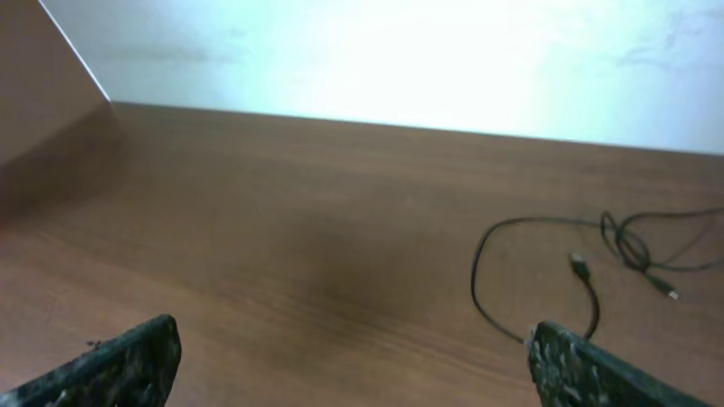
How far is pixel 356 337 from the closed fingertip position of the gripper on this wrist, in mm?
329

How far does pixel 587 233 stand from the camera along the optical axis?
46.1cm

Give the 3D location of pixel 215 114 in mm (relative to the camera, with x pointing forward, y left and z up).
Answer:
(842, 330, 202)

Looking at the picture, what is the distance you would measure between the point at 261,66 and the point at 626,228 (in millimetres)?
669

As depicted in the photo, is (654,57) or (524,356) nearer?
(524,356)

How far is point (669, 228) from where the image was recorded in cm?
44.9

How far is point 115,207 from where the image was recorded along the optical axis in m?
0.64

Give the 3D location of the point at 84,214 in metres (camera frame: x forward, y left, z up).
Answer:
(0.636, 0.480, -0.021)

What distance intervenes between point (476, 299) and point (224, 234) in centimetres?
36.7

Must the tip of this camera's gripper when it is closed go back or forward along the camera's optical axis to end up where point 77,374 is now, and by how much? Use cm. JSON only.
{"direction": "back", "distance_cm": 3.2}

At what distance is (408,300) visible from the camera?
42.8 centimetres

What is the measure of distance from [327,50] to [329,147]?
0.17 m

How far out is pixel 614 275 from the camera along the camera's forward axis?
1.357 ft

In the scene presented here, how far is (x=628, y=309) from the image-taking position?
0.38 m

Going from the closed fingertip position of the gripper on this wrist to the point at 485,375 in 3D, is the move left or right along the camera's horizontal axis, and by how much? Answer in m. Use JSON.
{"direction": "right", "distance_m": 0.124}

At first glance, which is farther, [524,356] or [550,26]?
[550,26]

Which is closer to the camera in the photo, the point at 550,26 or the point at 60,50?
the point at 550,26

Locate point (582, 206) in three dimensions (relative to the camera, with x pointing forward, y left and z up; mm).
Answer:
(494, -302, -5)

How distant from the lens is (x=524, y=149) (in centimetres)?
59.9

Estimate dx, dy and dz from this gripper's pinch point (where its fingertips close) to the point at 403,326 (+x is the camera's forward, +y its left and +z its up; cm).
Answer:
(31.1, -4.9, -10.2)

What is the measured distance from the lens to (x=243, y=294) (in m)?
0.47

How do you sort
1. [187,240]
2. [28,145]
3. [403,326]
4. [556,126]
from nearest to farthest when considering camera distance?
[403,326]
[187,240]
[556,126]
[28,145]

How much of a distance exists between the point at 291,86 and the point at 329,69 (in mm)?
102

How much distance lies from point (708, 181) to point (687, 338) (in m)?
0.27

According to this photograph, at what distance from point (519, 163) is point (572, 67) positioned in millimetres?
153

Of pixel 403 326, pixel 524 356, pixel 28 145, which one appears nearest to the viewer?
pixel 524 356

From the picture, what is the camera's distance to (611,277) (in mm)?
413
